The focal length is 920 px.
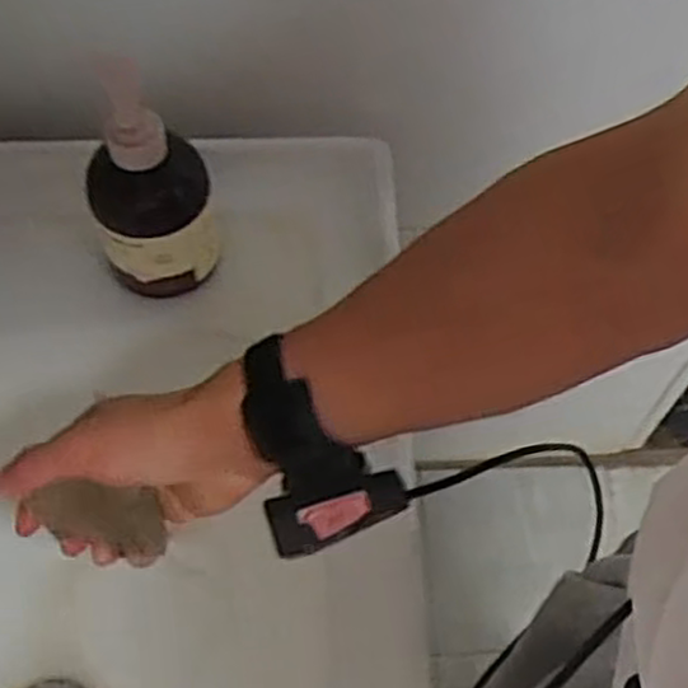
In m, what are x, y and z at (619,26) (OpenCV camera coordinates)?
(0.224, -0.258, 0.754)

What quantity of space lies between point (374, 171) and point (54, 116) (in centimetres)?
29.8

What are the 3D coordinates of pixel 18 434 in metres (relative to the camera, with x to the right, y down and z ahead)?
(-0.239, 0.066, 0.678)

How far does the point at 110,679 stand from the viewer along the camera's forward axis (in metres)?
0.66

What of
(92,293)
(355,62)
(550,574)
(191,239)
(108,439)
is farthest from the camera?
(550,574)

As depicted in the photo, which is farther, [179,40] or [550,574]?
[550,574]

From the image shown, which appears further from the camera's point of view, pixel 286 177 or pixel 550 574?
pixel 550 574

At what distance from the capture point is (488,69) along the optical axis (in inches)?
30.78

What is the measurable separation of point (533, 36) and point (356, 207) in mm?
213

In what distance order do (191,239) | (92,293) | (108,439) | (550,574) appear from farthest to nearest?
(550,574)
(92,293)
(191,239)
(108,439)

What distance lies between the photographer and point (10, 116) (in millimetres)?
797

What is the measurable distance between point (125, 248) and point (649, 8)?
1.478 feet

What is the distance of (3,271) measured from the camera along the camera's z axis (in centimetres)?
68.3

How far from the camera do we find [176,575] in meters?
0.68

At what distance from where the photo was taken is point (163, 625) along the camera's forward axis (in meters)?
0.67

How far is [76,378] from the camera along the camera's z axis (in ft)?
2.22

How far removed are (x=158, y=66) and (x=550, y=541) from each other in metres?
0.90

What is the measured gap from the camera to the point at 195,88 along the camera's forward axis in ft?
2.59

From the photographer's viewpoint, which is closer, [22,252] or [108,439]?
[108,439]

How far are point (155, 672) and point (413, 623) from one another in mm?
193

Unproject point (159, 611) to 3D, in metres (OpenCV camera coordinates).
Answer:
(-0.136, 0.197, 0.675)

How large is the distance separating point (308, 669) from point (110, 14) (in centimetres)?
51.3

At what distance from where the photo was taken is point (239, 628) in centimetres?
68.1
